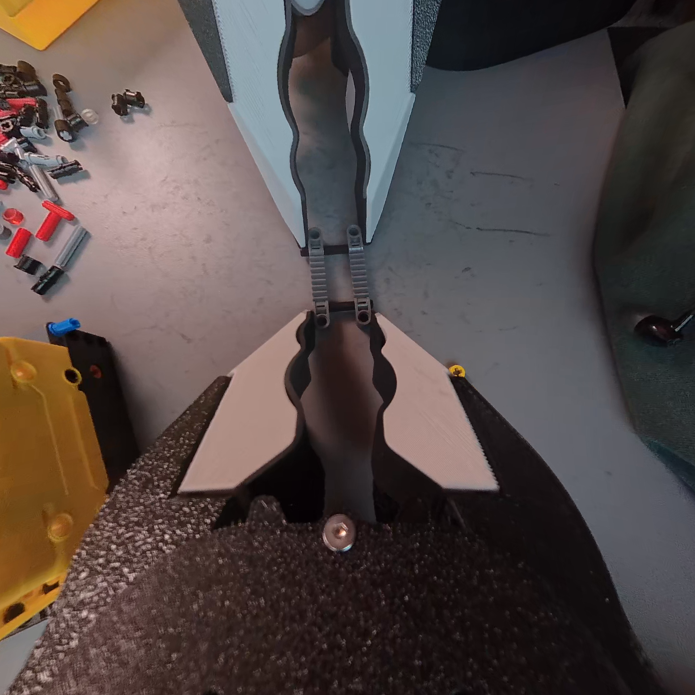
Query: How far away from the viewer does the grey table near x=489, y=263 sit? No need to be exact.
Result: approx. 0.16 m
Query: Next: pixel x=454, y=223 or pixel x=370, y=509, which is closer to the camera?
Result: pixel x=370, y=509
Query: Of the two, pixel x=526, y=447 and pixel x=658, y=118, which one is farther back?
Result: pixel x=658, y=118
